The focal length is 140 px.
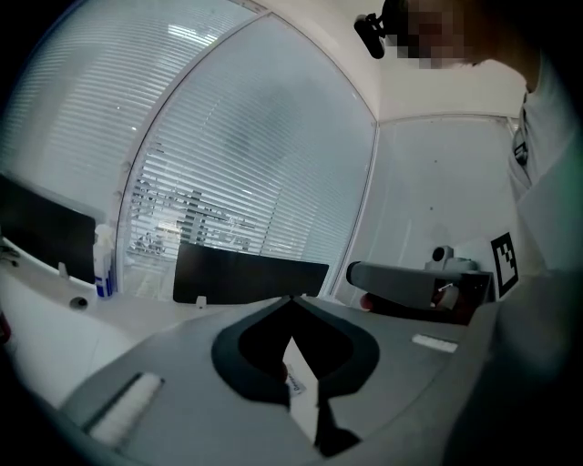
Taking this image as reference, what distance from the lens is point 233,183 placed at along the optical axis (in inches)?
17.59

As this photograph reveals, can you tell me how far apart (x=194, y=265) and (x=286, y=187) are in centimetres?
45.8

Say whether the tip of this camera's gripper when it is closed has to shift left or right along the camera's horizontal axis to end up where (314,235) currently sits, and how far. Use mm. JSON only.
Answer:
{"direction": "right", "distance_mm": 115}

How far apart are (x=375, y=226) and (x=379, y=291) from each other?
925mm

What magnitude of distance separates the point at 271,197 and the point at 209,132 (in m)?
0.324

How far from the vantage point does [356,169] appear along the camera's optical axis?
2.690ft

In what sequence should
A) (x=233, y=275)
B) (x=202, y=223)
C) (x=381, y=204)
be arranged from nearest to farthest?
(x=202, y=223)
(x=233, y=275)
(x=381, y=204)

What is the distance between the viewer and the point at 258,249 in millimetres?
562

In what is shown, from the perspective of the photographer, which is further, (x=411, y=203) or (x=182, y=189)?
(x=411, y=203)

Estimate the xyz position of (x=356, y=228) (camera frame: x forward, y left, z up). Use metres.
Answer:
(0.936, -0.467, 0.018)

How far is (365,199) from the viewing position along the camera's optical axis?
36.43 inches

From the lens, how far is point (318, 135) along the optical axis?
59.3cm

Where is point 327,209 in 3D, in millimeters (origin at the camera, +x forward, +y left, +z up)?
(739, -197, 119)

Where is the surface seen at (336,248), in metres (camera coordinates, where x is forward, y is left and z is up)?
(0.874, -0.294, -0.109)

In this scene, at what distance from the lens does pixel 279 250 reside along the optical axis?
0.622 meters

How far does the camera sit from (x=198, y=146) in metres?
0.347

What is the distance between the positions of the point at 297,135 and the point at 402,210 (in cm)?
76.9

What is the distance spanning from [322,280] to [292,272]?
0.901 ft

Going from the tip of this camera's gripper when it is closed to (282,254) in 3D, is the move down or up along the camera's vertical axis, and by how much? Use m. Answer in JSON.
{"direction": "down", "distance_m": 0.055}

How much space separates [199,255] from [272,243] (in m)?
0.294

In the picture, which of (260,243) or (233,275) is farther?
(260,243)

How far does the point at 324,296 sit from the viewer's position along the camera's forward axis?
0.913 meters

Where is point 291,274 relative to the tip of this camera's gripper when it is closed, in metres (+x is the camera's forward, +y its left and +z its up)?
(0.542, 0.007, -0.157)

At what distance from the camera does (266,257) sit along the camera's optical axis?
54.9cm

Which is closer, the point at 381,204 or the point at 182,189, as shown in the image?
the point at 182,189

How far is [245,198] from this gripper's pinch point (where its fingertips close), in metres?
0.449

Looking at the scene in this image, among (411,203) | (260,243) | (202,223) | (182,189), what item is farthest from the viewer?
(411,203)
